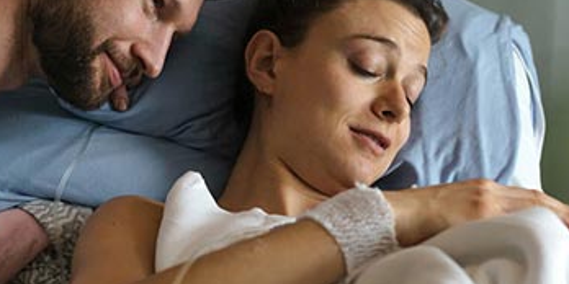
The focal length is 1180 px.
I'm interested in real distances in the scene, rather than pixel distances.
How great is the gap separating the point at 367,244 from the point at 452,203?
0.58 ft

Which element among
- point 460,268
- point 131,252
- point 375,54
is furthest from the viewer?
point 375,54

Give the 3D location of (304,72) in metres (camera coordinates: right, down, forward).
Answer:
(0.03, -0.10, 1.66)

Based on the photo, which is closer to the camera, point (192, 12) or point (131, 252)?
point (131, 252)

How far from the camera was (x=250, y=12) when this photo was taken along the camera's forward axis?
1929 millimetres

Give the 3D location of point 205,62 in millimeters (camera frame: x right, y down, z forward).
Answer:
(-126, -126, 1867)

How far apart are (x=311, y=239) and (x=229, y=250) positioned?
0.09 metres

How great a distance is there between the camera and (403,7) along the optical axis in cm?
170

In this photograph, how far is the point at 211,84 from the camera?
1851mm

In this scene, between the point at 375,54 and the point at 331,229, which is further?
the point at 375,54

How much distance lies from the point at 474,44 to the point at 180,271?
86cm

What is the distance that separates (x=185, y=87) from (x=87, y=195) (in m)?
0.24

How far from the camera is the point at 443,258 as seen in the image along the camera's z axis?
115 cm

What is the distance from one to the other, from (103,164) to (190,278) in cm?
58

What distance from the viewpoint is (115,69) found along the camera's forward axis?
5.48 ft

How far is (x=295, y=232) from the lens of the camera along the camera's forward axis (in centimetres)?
125

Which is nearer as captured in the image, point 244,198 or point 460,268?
point 460,268

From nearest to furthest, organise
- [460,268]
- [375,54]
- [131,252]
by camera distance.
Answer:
1. [460,268]
2. [131,252]
3. [375,54]

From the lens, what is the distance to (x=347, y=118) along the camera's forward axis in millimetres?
1610

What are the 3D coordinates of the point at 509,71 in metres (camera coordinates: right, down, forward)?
(0.36, -0.12, 1.93)

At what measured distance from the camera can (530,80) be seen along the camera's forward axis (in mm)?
2000

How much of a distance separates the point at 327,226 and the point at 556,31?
5.00ft

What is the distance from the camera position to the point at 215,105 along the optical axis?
185cm
